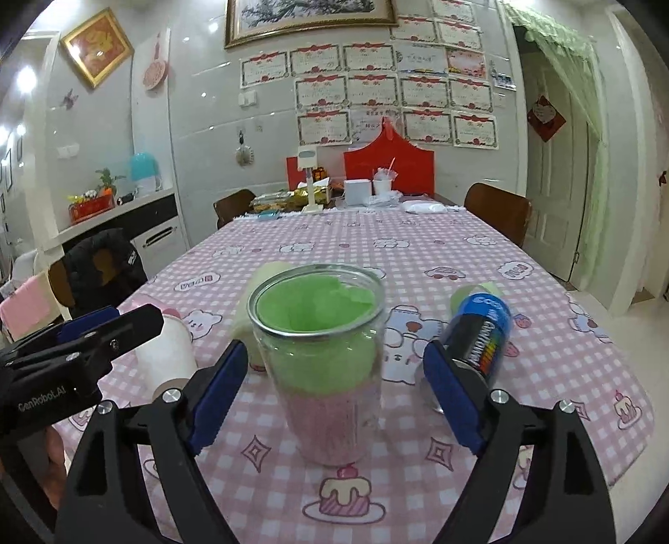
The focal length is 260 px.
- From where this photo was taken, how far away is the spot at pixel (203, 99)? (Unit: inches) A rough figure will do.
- 45 inches, roughly.
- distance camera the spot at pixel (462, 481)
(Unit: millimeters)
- 126 millimeters from the camera.
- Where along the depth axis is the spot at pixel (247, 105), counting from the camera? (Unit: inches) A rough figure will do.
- Close to 46 inches.
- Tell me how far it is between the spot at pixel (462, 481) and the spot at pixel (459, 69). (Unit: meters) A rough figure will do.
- Straight line: 1.61 meters.
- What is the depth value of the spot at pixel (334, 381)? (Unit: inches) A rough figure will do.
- Somewhere near 4 inches.
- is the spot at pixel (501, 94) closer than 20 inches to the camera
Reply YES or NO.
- NO
